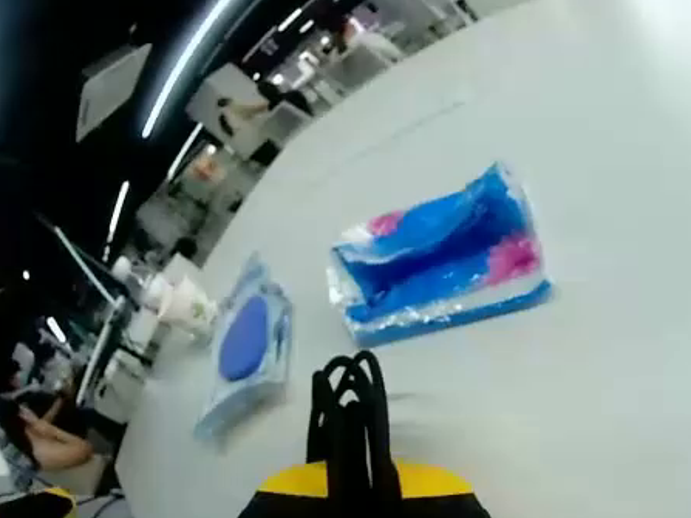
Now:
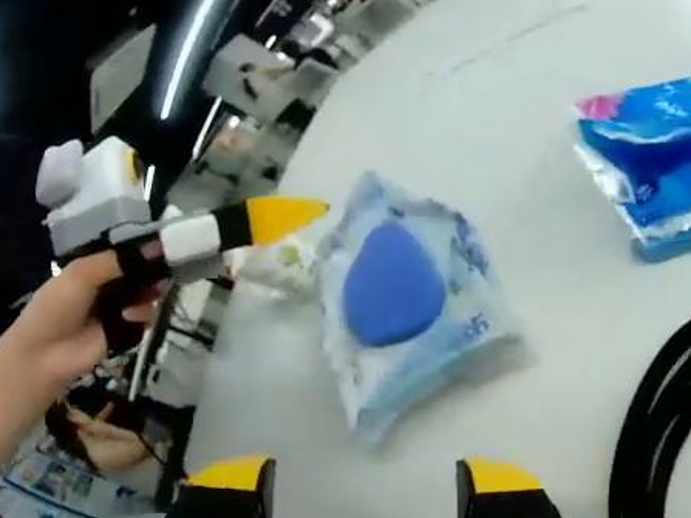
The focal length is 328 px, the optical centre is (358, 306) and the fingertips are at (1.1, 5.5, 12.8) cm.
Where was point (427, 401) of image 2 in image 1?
[243, 416]
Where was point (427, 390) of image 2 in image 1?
[236, 408]
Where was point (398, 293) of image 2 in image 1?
[246, 346]
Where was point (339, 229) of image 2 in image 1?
[233, 295]
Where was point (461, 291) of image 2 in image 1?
[268, 352]
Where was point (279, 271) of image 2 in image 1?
[189, 321]
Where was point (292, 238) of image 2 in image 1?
[201, 298]
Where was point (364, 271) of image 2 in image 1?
[236, 328]
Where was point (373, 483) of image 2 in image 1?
[212, 467]
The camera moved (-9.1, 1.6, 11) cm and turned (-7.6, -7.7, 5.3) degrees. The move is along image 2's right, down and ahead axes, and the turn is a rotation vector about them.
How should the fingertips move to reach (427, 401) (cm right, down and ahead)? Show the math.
In image 1: (243, 416)
Lens distortion: too large to triangulate
Depth ~ 16.8 cm
Right of the camera ~ 3.7 cm
Down from the camera ~ 5.1 cm
From the fingertips = (right, down, depth) - fingertips = (3.7, 5.1, 16.8) - (1.1, 5.5, 12.8) = (2.6, -0.4, 4.0) cm
Would the fingertips close on that exact spot? no
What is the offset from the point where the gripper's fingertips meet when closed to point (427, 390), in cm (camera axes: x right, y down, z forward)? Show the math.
In image 1: (236, 408)
Lens distortion: too large to triangulate
Depth ~ 15.2 cm
Right of the camera ~ 3.3 cm
Down from the camera ~ 4.1 cm
From the fingertips = (right, down, depth) - fingertips = (3.3, 4.1, 15.2) - (1.1, 5.5, 12.8) = (2.2, -1.4, 2.4) cm
Would the fingertips close on that exact spot? no
